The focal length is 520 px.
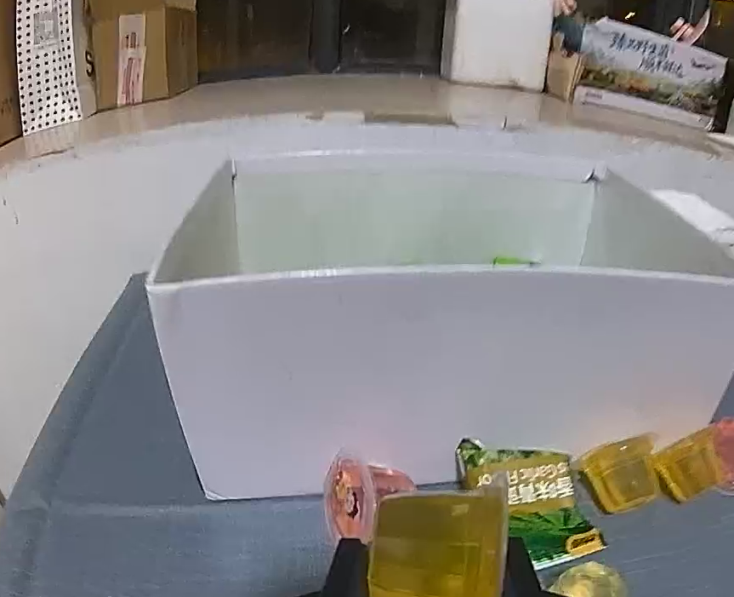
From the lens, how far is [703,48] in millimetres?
809

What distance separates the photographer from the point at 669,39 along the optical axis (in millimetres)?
719

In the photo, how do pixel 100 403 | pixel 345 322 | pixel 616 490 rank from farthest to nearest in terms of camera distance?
1. pixel 100 403
2. pixel 616 490
3. pixel 345 322

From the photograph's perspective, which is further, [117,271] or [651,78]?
[651,78]

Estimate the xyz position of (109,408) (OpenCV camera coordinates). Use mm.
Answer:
(-169, 62, 306)

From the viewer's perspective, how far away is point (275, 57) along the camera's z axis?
0.961 m

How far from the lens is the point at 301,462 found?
234 mm

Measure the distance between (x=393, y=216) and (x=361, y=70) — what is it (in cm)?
70.9

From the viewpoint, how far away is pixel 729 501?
9.03 inches

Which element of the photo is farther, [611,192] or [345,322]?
[611,192]

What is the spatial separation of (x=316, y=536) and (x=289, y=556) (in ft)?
0.054

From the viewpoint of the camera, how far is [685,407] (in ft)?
0.786

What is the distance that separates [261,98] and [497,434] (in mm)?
553

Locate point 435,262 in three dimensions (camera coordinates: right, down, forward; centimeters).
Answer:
(5.4, -2.9, 41.2)

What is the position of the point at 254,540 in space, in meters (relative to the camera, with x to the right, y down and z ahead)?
(-0.055, 0.109, 0.221)

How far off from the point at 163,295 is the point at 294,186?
209 millimetres

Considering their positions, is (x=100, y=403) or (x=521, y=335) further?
(x=100, y=403)

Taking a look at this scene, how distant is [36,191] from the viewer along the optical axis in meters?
0.478

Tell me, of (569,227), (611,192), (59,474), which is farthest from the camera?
(569,227)

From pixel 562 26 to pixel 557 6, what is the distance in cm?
14.1

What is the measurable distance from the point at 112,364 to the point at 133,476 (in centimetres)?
12.0

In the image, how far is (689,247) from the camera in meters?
0.276

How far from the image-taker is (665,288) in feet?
0.657
